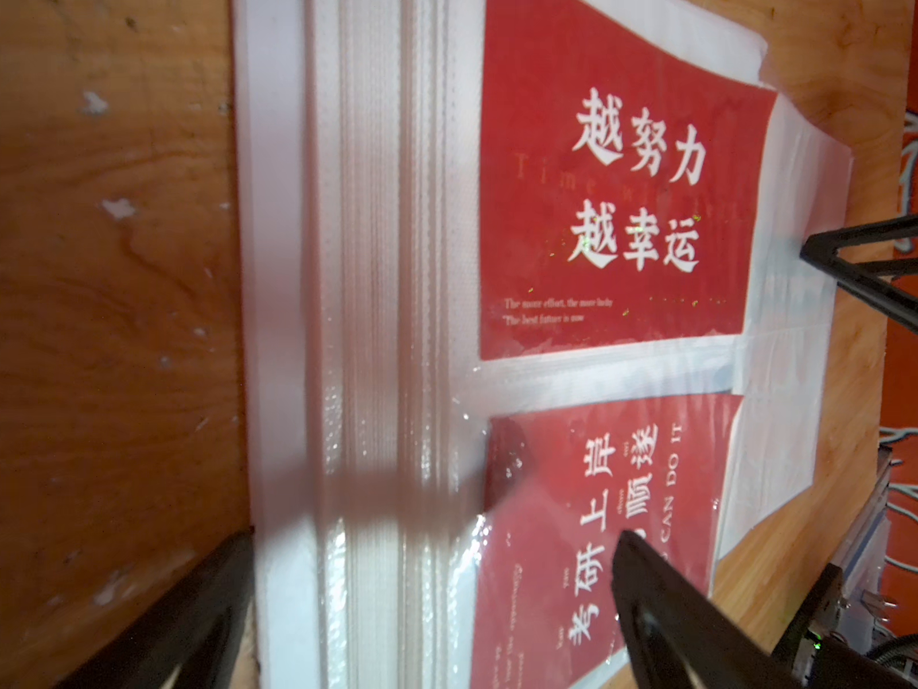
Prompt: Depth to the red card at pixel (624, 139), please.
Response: 119mm

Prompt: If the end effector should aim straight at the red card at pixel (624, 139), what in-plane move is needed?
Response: 61mm to the right, then 85mm up

